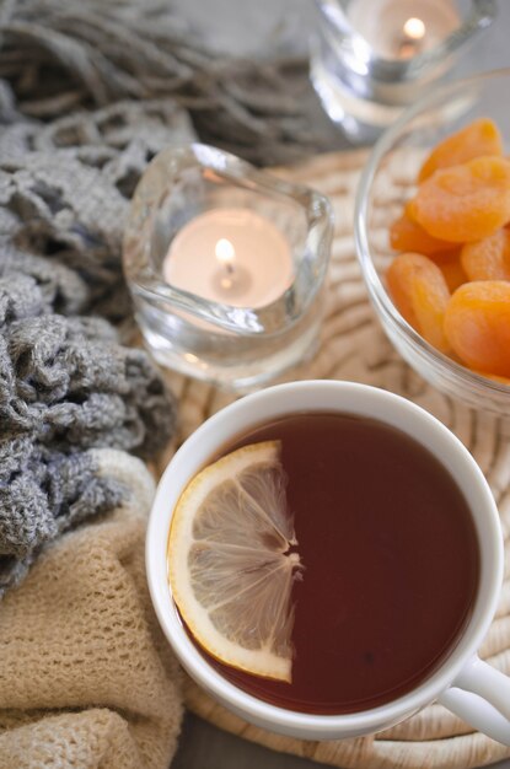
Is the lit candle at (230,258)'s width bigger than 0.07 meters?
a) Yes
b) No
b
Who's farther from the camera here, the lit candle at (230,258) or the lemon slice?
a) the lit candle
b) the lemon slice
a
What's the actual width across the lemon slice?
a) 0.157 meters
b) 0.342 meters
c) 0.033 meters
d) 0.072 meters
c
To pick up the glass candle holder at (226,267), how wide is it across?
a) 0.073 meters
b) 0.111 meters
a
